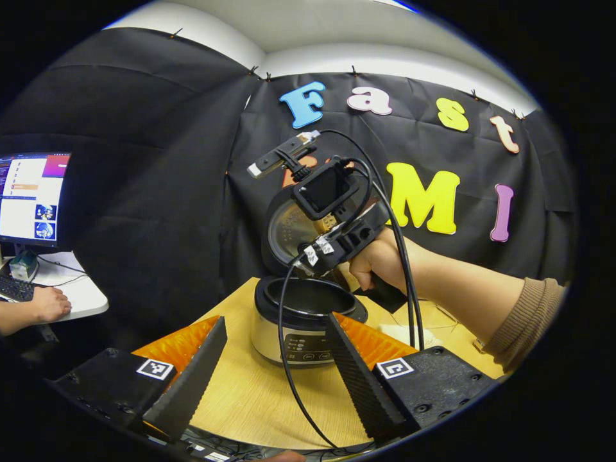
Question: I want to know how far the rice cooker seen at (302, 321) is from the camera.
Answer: 0.281 m

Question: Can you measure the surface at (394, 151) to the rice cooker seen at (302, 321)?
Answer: 0.808 m

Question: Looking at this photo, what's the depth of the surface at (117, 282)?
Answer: 0.529 m

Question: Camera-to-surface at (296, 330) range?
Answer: 0.261 m

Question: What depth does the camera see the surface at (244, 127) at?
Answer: 0.909 m

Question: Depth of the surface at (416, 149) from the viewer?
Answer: 0.718 m

